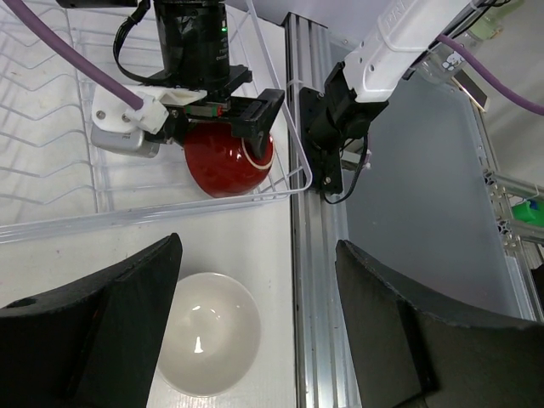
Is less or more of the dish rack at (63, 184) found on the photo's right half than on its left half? Less
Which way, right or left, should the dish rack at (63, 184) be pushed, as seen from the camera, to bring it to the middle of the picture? Right
